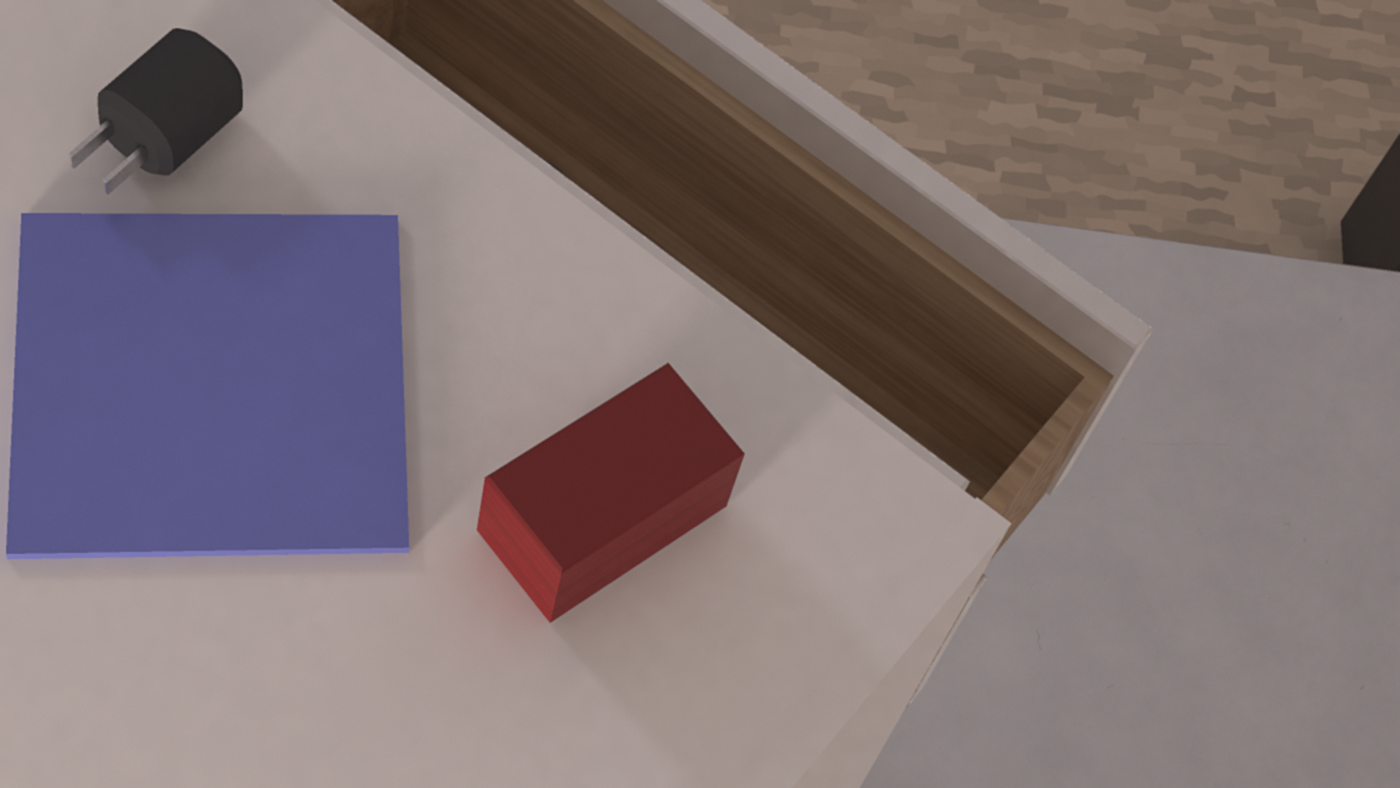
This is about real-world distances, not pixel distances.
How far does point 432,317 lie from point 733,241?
13.22 inches

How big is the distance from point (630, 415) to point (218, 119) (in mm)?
152

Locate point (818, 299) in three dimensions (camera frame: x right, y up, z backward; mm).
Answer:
(47, 38, -1042)

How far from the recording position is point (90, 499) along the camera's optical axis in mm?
688

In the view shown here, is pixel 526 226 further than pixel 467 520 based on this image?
Yes

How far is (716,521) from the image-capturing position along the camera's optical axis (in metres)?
0.71

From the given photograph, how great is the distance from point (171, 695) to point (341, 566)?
2.22 inches

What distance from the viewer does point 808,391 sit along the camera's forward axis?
0.74 metres

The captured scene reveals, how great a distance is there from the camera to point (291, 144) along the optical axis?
75.3cm

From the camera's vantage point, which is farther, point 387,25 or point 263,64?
point 387,25

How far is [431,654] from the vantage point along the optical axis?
68.4 centimetres

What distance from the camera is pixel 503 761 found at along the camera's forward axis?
673 millimetres

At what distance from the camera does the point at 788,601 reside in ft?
2.32

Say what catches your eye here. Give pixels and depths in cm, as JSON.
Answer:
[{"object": "plug", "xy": [165, 106], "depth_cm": 72.1}, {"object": "tile", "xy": [207, 386], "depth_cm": 70.8}]

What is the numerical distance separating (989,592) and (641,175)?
38.3 centimetres

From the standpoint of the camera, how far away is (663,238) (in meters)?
1.08

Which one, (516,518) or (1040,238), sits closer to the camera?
(516,518)

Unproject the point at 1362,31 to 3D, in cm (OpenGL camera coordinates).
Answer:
(63.8, 34.9, -250.8)
